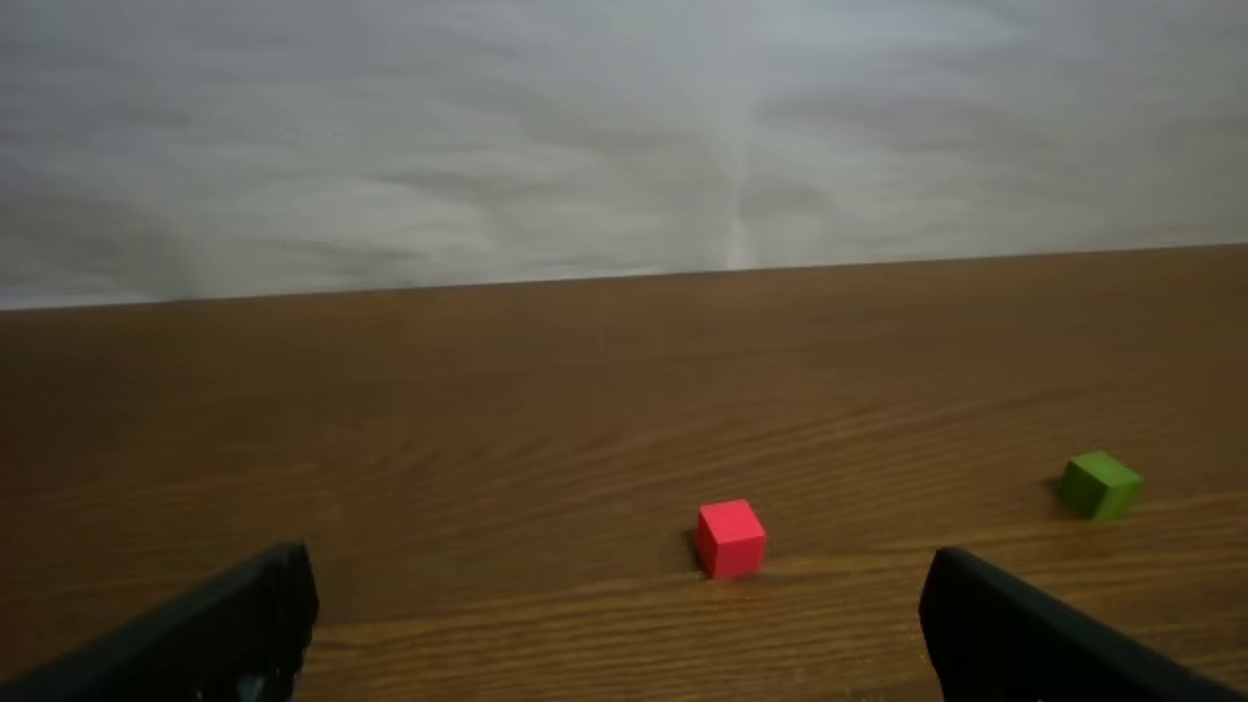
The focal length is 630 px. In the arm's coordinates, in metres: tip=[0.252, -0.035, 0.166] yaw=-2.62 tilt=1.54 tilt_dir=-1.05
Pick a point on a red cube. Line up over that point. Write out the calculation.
Red cube: pixel (730, 529)
Where the gripper would land: below the image
Gap right in the image ≈ 0.057 m
Gap up in the image ≈ 0.167 m
Image right, in the arm's axes = (cos(yaw), sin(yaw)) = (cos(-2.62), sin(-2.62)) = (-0.867, -0.498)
Image up, in the arm's axes = (-sin(yaw), cos(yaw)) = (0.498, -0.867)
Move = gap right × image right + gap up × image up = 0.057 × (-0.867, -0.498) + 0.167 × (0.498, -0.867) = (0.034, -0.173) m
Goal = tip + move = (0.252, -0.035) + (0.034, -0.173) = (0.286, -0.208) m
Distance to move = √(0.034² + (-0.173)²) = 0.176 m
Lined up to begin with (within 0.02 m)? 0.176 ≥ 0.02, so no
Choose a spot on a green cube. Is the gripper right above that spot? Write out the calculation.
Green cube: pixel (1102, 484)
Where the gripper would land: below the image
Gap right in the image ≈ 0.273 m
Gap up in the image ≈ 0.214 m
Image right, in the arm's axes = (cos(yaw), sin(yaw)) = (cos(-2.62), sin(-2.62)) = (-0.867, -0.498)
Image up, in the arm's axes = (-sin(yaw), cos(yaw)) = (0.498, -0.867)
Move = gap right × image right + gap up × image up = 0.273 × (-0.867, -0.498) + 0.214 × (0.498, -0.867) = (-0.130, -0.321) m
Goal = tip + move = (0.252, -0.035) + (-0.130, -0.321) = (0.122, -0.356) m
Distance to move = √((-0.130)² + (-0.321)²) = 0.346 m
Lined up (within 0.02 m)? 0.346 ≥ 0.02, so no
